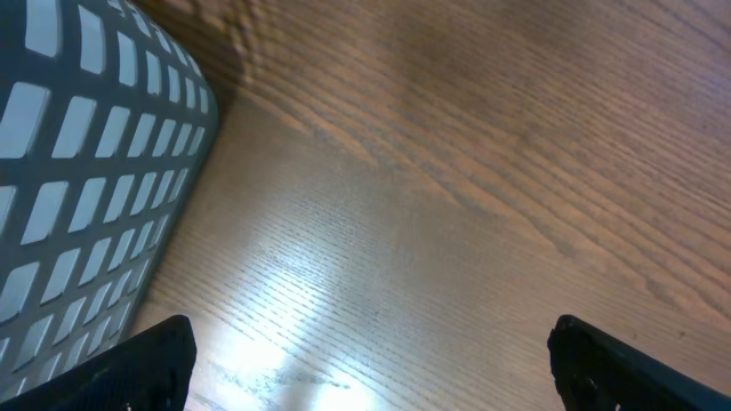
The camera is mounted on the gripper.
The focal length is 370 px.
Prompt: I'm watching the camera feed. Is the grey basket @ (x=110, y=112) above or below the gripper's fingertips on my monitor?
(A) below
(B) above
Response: B

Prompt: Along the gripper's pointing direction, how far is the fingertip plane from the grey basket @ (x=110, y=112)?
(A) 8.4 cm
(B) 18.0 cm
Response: A

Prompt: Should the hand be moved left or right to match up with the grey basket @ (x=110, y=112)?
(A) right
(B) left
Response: B

